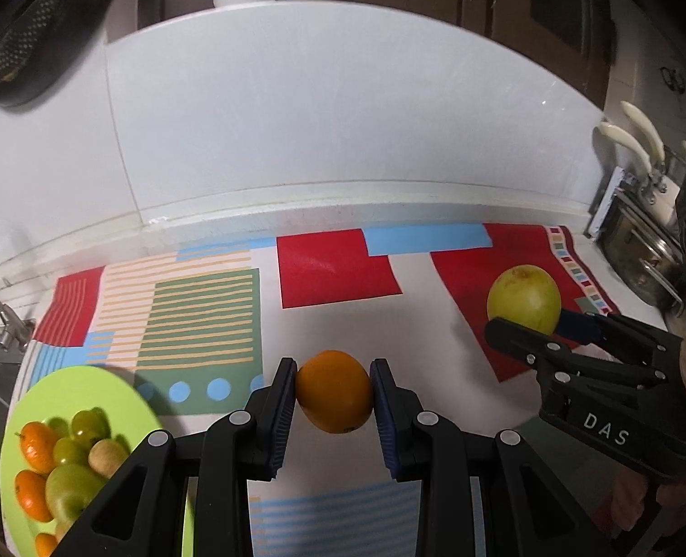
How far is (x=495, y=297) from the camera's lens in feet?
0.474

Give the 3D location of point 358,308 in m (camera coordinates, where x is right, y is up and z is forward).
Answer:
(0.013, -0.024, 0.230)

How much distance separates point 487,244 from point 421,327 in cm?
15.2

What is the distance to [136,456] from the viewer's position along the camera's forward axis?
47 mm

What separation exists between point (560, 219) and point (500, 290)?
0.367 meters

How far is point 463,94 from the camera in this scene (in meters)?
0.224

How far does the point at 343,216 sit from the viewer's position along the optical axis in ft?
0.925

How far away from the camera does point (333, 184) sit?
10.76 inches

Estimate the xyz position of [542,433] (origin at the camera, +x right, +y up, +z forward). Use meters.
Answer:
(0.153, -0.113, 0.145)

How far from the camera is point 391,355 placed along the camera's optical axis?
19.8 cm

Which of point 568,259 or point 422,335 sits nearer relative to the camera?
point 422,335

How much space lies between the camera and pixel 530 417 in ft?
0.515

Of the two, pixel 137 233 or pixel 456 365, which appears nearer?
pixel 456 365

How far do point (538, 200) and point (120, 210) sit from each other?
1.799ft

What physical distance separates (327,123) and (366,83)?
2.14 inches

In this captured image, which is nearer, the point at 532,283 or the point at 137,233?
the point at 532,283

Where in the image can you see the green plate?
(82, 386)

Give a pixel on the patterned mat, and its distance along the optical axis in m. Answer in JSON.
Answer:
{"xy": [200, 314], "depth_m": 0.210}

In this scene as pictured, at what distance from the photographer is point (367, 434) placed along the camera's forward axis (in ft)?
0.503
